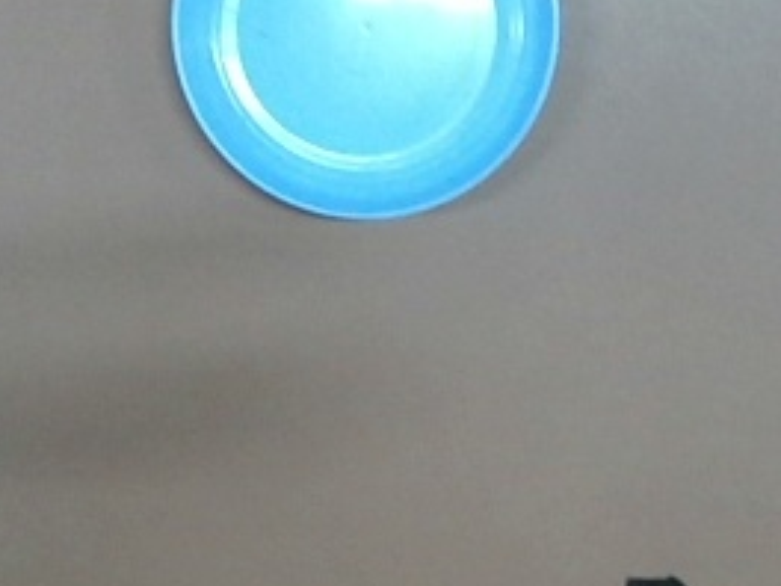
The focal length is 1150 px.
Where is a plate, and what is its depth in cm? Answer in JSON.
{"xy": [368, 10], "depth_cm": 59.9}
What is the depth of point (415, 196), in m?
0.595
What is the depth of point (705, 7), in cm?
59.9
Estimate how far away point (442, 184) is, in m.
0.595
